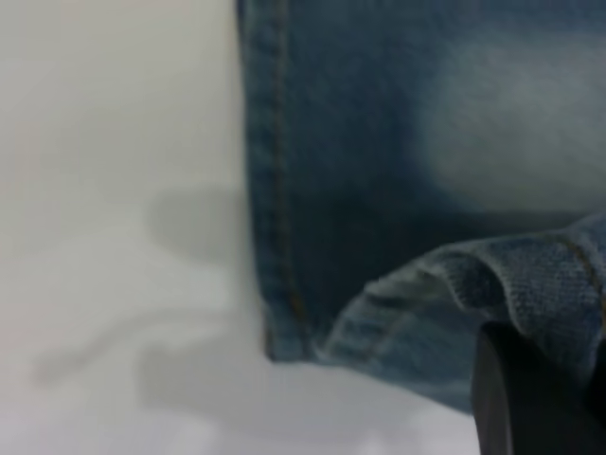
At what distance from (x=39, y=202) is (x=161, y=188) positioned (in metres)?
0.04

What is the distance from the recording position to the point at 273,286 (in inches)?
8.20

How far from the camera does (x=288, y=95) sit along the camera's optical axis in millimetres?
222

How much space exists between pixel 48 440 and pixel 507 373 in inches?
6.20

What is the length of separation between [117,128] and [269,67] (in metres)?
0.06

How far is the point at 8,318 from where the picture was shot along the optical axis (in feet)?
0.68

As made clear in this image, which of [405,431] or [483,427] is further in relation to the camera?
[405,431]

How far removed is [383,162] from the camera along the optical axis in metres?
0.22

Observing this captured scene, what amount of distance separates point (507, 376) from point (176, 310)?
0.14 metres

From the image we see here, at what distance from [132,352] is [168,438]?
3.3 centimetres

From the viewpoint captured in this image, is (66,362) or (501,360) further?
(66,362)

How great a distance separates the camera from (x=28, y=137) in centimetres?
21.7

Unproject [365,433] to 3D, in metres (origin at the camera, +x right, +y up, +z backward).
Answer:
(0.020, -0.071, -0.207)

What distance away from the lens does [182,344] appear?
0.21 m

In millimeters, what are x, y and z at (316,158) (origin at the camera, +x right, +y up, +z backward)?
(3, 28, -218)

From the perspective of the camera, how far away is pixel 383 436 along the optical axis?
20.7 cm

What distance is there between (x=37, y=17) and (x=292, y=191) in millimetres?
119

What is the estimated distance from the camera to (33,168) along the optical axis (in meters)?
0.21

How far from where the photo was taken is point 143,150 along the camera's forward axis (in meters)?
0.22

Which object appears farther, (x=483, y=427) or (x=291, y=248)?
(x=291, y=248)

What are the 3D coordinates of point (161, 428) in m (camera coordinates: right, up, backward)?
(-0.050, -0.065, -0.196)
